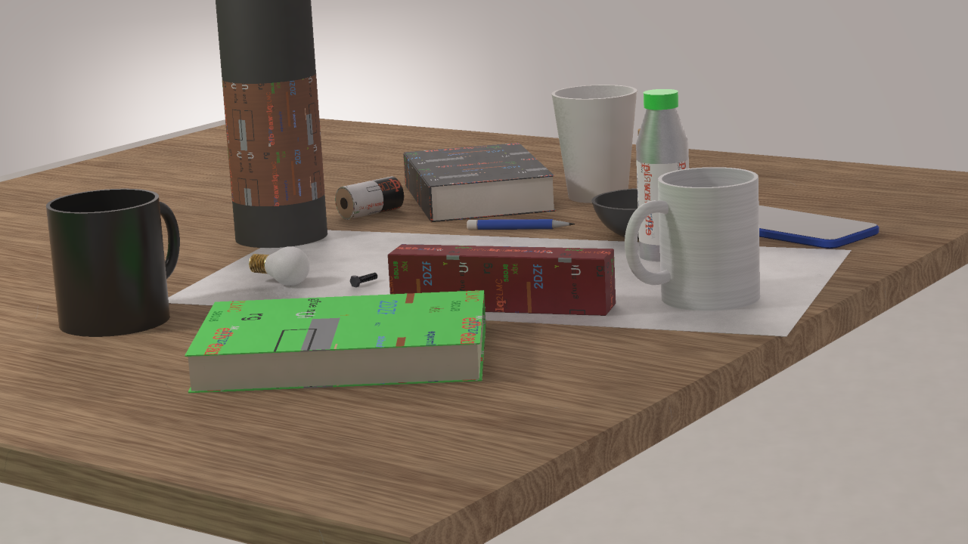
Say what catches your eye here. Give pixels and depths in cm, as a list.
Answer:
- bolt [362,279]: 172.3 cm
- phone [811,228]: 180.9 cm

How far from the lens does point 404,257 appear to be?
5.347 feet

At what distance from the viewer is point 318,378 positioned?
1.450 meters

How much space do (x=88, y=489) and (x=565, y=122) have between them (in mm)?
793

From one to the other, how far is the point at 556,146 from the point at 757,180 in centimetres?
70.4

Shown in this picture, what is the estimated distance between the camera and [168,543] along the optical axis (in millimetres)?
3646

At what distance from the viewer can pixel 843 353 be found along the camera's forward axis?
4561 millimetres

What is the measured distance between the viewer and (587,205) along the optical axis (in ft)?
6.510

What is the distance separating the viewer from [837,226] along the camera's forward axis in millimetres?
1812

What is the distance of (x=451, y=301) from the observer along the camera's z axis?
1.551m

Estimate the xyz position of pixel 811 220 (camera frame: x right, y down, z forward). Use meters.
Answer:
(0.300, -0.047, 1.840)

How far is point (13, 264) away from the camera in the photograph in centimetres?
186.2

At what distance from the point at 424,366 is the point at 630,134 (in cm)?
60.7

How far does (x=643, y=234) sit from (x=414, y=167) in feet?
1.165

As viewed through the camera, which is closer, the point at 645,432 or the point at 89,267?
the point at 645,432

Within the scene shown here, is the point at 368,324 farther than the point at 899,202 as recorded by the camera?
No

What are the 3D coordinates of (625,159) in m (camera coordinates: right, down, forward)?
(0.140, -0.112, 1.988)

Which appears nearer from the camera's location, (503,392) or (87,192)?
(503,392)
